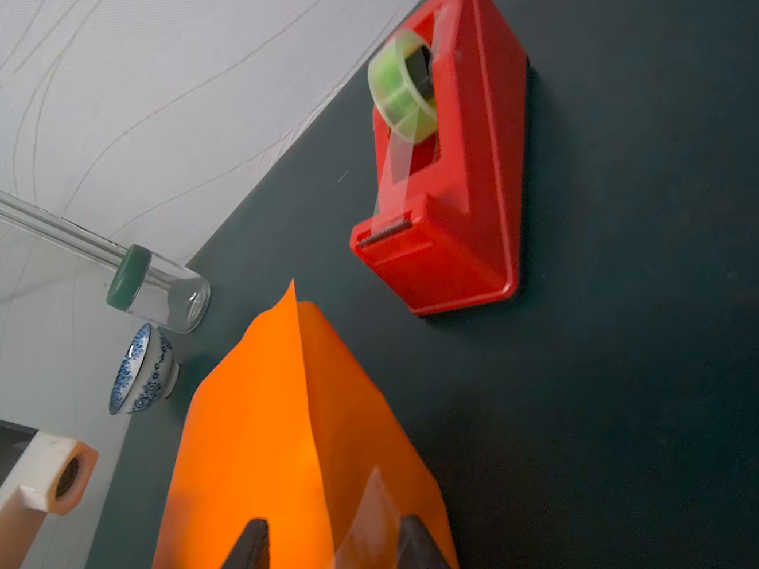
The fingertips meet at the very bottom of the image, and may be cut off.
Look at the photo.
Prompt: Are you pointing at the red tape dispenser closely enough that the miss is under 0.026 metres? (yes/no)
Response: No.

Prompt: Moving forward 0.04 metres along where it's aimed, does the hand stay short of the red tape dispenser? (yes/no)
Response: Yes.

